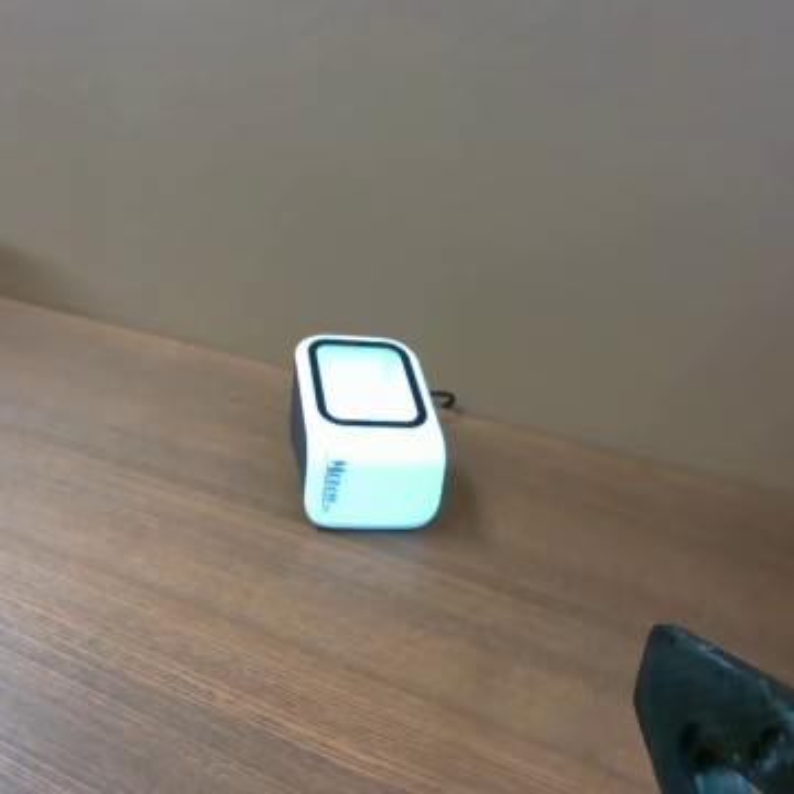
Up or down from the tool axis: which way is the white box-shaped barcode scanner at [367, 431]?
down

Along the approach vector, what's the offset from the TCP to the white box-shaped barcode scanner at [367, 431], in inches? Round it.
13

